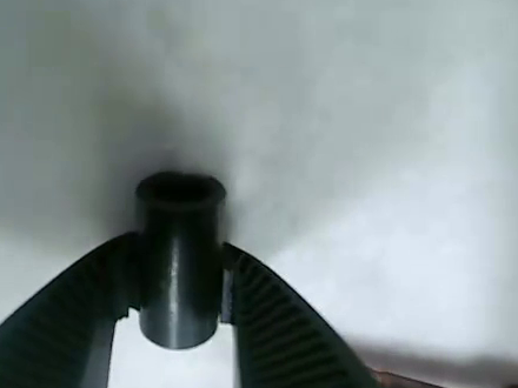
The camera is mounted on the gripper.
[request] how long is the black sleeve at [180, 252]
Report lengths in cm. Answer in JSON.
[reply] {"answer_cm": 4.0}
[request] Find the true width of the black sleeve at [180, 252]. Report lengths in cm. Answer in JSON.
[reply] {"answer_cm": 1.7}
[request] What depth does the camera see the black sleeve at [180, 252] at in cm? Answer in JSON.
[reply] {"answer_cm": 11.2}
